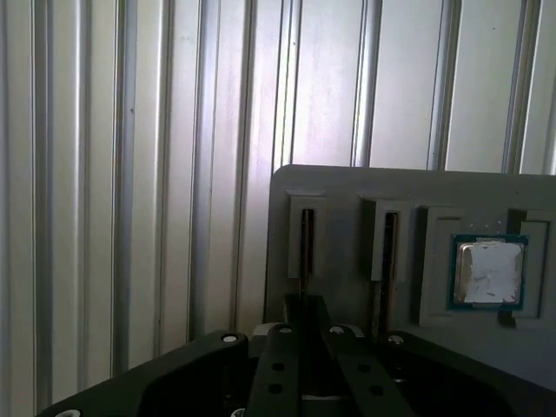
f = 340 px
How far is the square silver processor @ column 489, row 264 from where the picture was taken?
157 mm
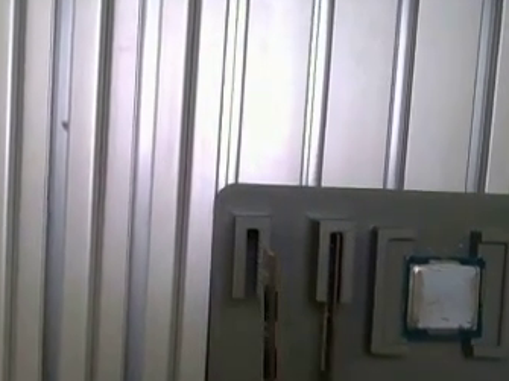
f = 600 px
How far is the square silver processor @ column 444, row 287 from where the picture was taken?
266 mm
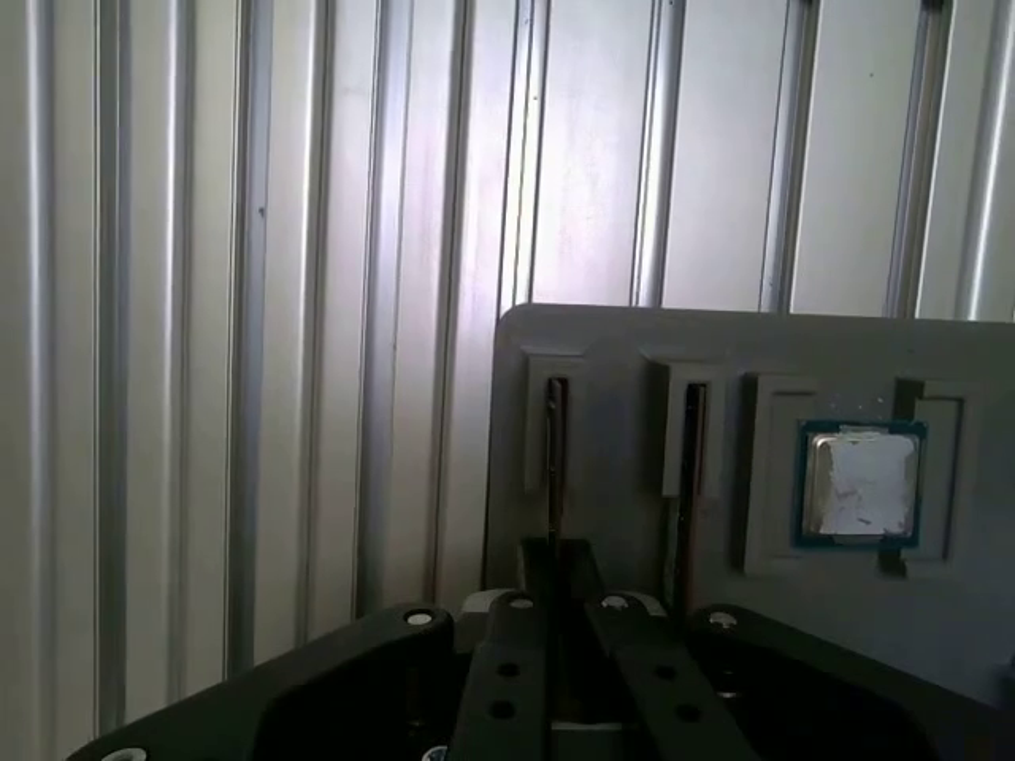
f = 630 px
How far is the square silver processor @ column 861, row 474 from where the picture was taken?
172 mm
